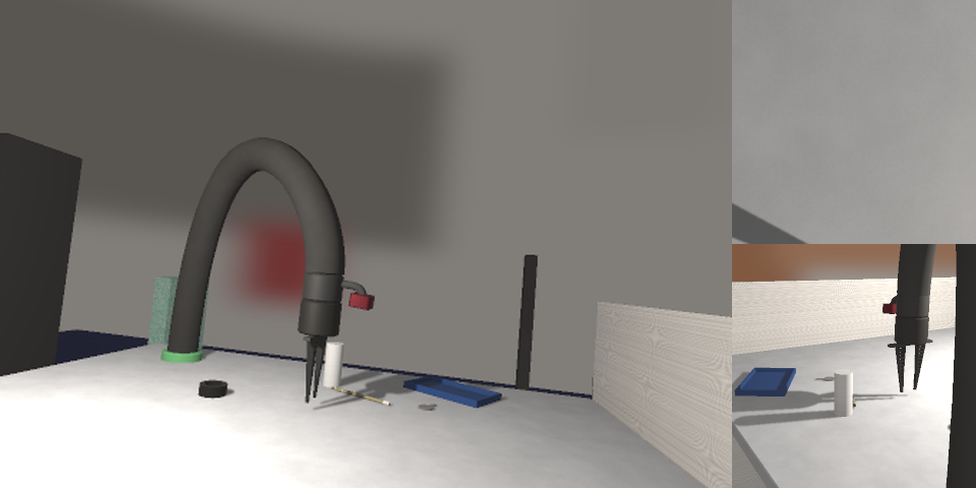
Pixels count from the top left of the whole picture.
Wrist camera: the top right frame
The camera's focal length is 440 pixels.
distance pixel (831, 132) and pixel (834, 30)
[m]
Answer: 0.040 m
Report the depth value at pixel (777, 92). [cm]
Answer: 17.7 cm
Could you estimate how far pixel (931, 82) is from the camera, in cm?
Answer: 17.7 cm
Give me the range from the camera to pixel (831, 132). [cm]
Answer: 17.7 cm
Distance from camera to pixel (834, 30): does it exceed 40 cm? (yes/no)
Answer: no
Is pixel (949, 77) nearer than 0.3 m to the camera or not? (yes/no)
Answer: yes
